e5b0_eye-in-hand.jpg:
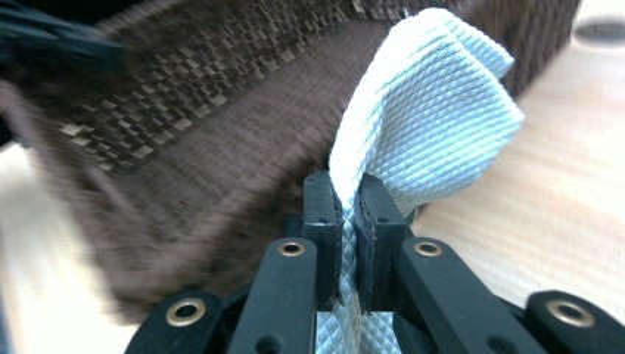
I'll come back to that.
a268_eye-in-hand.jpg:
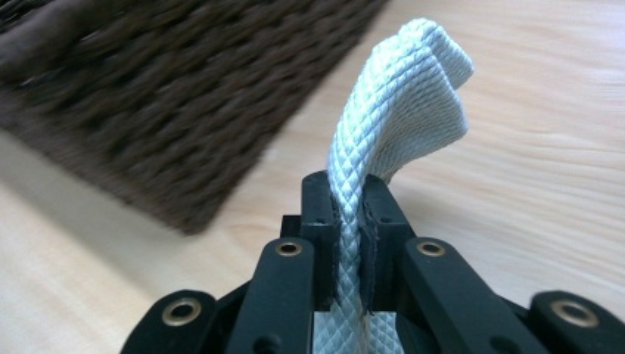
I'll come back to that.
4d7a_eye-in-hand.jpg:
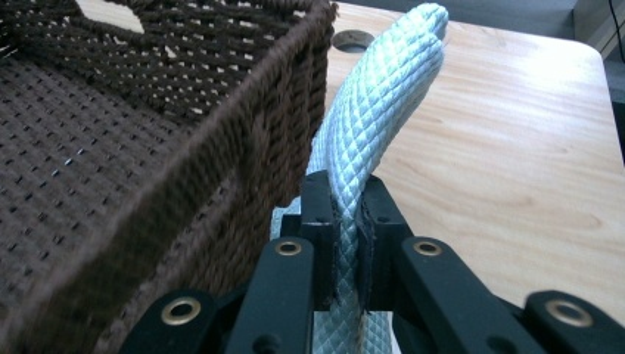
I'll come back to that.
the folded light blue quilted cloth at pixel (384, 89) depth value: 8.9 cm
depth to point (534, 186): 23.6 cm
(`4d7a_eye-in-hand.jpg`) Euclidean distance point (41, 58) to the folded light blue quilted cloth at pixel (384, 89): 40.8 cm
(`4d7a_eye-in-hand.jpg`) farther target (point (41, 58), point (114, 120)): point (41, 58)
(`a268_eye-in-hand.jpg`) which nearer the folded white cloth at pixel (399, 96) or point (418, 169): the folded white cloth at pixel (399, 96)
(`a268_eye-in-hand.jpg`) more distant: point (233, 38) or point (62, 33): point (233, 38)
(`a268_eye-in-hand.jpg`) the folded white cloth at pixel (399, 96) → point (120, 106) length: 11.4 cm
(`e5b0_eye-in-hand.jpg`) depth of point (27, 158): 41.5 cm
